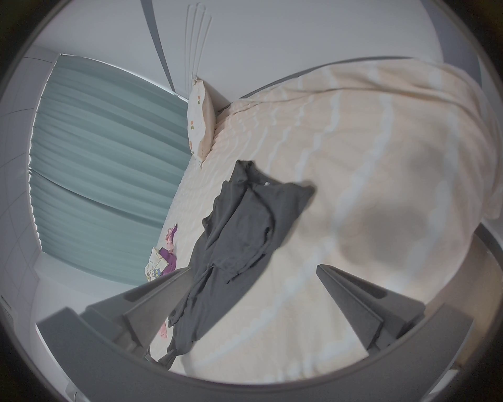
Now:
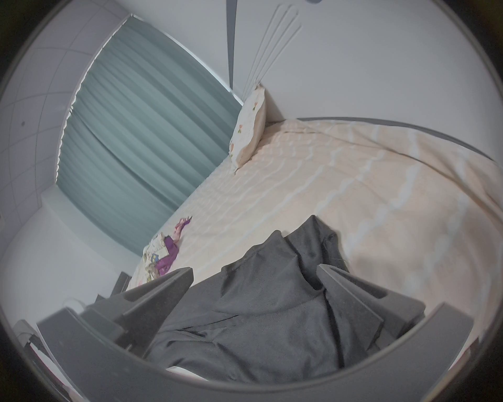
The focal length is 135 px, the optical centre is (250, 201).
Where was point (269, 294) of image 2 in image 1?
[249, 242]
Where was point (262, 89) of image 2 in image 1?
[200, 81]
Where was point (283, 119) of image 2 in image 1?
[229, 103]
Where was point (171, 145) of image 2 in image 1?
[135, 166]
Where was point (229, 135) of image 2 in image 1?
[186, 136]
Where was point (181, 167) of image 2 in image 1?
[153, 184]
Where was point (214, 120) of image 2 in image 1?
[168, 127]
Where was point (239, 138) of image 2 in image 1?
[194, 133]
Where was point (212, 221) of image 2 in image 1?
[194, 216]
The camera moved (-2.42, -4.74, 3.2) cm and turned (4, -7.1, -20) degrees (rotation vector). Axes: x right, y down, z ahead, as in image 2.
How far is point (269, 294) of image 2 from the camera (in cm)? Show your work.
Match in image 1: (249, 242)
Lens distortion: too large to triangulate
Depth ≈ 14.9 cm
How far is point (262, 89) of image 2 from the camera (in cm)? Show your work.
Match in image 1: (200, 81)
Lens distortion: too large to triangulate
Depth ≈ 48.3 cm
